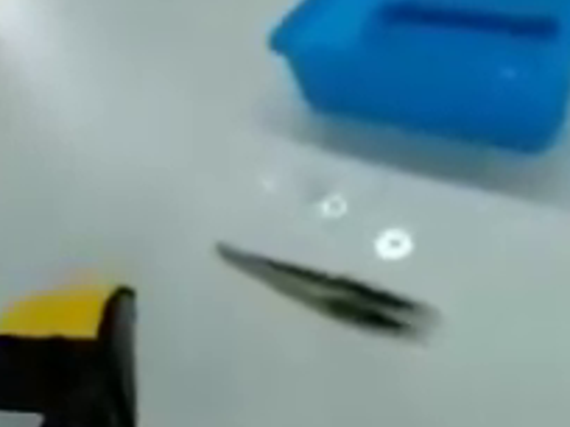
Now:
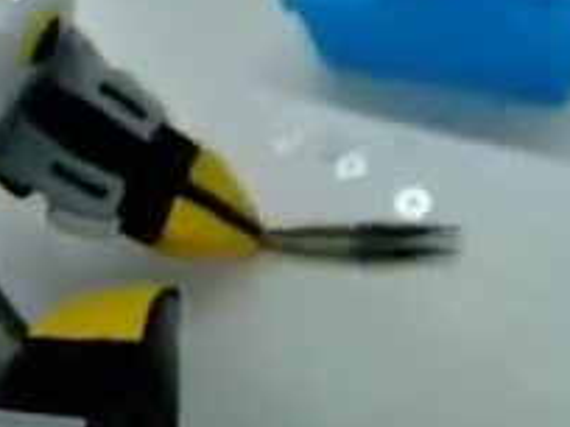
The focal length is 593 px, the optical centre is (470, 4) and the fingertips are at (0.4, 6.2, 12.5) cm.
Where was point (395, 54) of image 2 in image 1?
[379, 99]
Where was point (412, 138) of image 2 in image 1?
[394, 180]
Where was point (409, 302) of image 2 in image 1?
[392, 345]
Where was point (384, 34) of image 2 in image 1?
[368, 79]
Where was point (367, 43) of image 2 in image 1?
[352, 87]
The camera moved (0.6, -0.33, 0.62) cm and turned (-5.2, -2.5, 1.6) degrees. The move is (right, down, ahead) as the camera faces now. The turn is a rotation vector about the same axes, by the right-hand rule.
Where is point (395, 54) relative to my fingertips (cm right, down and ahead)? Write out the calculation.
Match in image 1: (379, 99)
Lens distortion: too large to triangulate
Depth ~ 31.7 cm
Right of the camera = (x - centre x) * depth / focal length = (395 - 470) * 31.7 / 593 = -4.0 cm
Down from the camera = (y - centre y) * depth / focal length = (54 - 4) * 31.7 / 593 = 2.7 cm
Offset = (right, down, depth) - fingertips = (-4.0, 2.7, 31.7) - (0.4, 6.2, 12.5) = (-4.4, -3.5, 19.2) cm
Between the fingers? no
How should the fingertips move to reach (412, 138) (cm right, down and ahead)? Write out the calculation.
Match in image 1: (394, 180)
Lens distortion: too large to triangulate
Depth ~ 29.5 cm
Right of the camera = (x - centre x) * depth / focal length = (412 - 470) * 29.5 / 593 = -2.9 cm
Down from the camera = (y - centre y) * depth / focal length = (138 - 4) * 29.5 / 593 = 6.7 cm
Offset = (right, down, depth) - fingertips = (-2.9, 6.7, 29.5) - (0.4, 6.2, 12.5) = (-3.3, 0.5, 17.0) cm
Between the fingers? no
